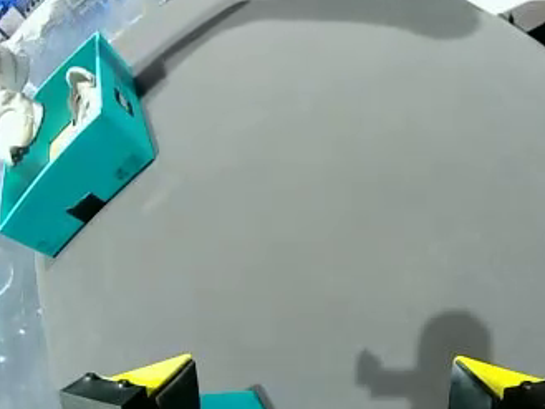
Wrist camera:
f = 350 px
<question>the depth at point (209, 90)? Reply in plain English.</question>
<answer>That's 593 mm.</answer>
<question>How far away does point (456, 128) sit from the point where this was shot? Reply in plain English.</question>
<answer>I'd say 386 mm.</answer>
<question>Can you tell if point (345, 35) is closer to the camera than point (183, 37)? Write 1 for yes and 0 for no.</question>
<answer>1</answer>
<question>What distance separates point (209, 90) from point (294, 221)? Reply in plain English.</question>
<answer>Best guess: 316 mm.</answer>
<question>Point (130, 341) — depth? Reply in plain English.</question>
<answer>I'd say 440 mm.</answer>
